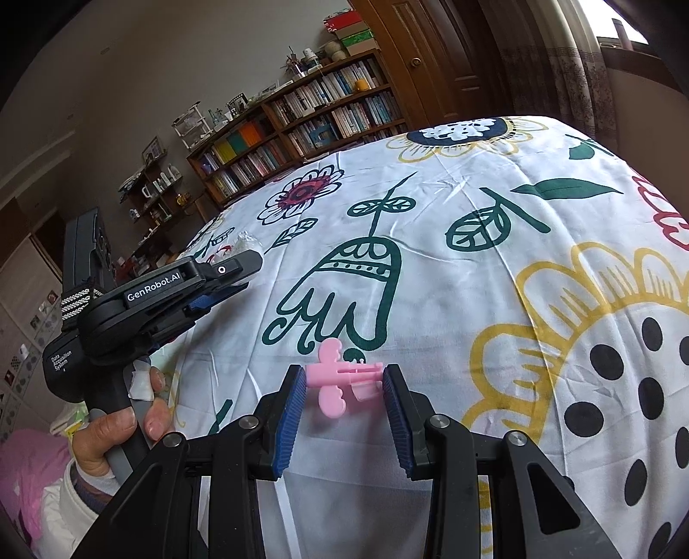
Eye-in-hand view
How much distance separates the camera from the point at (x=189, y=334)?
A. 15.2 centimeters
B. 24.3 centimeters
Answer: B.
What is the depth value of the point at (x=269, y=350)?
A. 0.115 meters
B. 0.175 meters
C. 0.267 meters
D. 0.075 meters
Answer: B.
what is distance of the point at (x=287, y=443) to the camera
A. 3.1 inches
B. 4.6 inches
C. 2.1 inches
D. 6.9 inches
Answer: A.
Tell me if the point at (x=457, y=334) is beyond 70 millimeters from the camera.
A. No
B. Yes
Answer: B.
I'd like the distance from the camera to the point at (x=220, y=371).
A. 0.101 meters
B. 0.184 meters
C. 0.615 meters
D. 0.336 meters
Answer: B.
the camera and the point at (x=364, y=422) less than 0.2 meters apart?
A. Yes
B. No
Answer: A.
